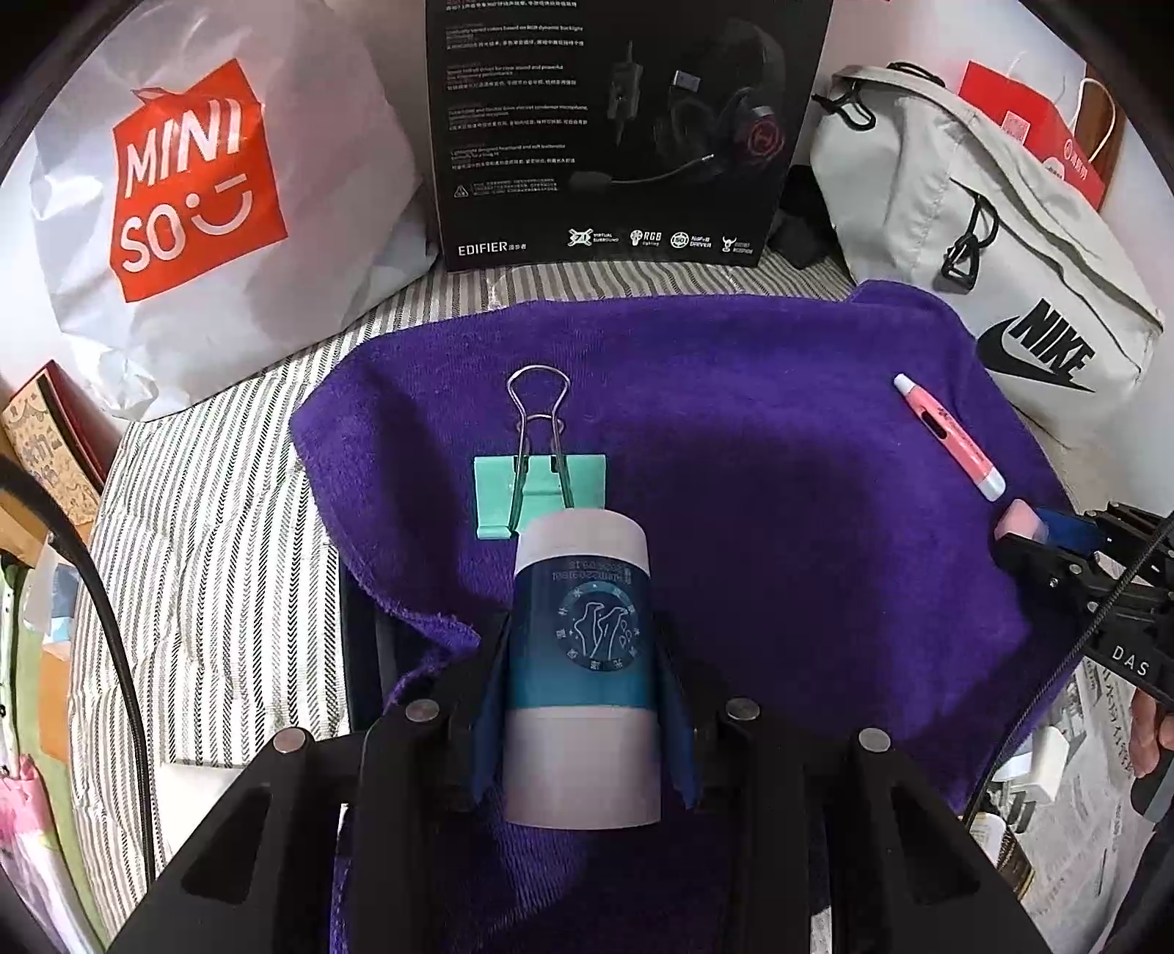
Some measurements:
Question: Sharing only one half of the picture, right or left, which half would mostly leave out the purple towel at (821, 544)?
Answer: left

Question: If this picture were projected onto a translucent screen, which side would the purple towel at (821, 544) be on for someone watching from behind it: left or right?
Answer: left

